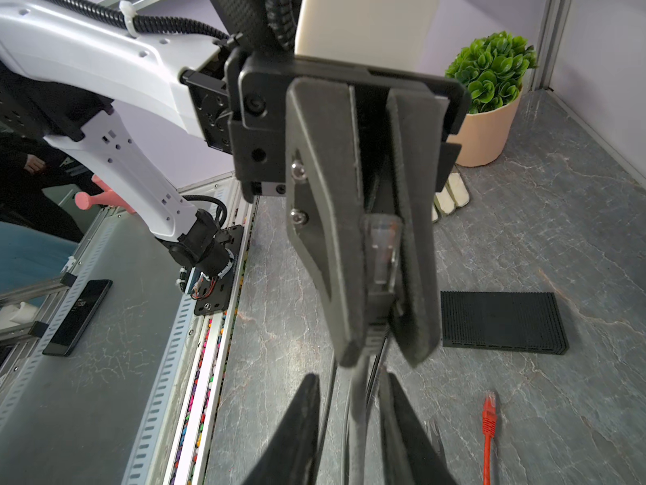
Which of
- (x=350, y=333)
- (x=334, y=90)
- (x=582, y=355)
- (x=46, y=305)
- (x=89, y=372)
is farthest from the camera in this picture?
(x=46, y=305)

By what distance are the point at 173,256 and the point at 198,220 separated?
7.4 centimetres

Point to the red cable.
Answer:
[488,416]

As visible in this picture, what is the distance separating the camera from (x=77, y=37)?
0.214 m

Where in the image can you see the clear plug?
[382, 247]

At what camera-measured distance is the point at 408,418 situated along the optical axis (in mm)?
69

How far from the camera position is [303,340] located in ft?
1.488

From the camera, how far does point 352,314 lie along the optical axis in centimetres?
6.7

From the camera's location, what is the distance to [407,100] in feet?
0.299

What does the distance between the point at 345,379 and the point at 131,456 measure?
35.4cm

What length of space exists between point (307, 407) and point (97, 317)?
776 millimetres

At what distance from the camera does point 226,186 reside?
784mm

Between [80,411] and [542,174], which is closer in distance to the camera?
[542,174]

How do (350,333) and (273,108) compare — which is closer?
(350,333)

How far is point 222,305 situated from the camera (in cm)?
54.7

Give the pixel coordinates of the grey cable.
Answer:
(358, 420)

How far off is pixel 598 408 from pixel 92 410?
2.488 ft

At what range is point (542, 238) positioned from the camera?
39.3cm

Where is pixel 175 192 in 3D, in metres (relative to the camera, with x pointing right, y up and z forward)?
(-0.226, 0.073, 0.443)

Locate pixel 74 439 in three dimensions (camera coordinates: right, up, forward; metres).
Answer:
(-0.417, -0.311, 0.514)
